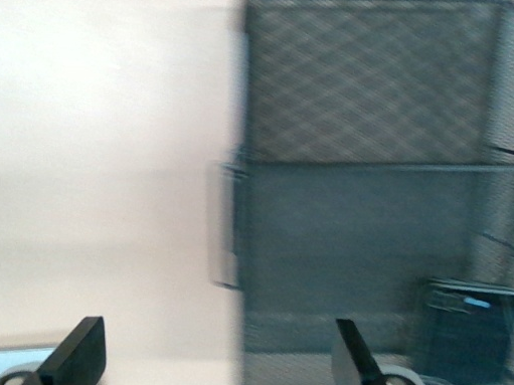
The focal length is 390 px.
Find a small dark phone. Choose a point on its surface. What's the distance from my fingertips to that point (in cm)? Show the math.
Where the fingertips would meet: pixel (222, 329), depth ≈ 16.4 cm
Small dark phone: pixel (468, 339), depth ≈ 27.3 cm
Ahead = object depth - fingertip depth = 27.3 - 16.4 = 10.9 cm
Right of the fingertips ≈ 16.7 cm
Down from the fingertips ≈ 4.8 cm
Total distance = sqrt(ahead^2 + right^2 + down^2) = sqrt(10.9^2 + 16.7^2 + 4.8^2) = 20.5 cm
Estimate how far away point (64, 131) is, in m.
0.388
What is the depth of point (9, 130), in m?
0.388
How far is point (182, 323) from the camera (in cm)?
43.1
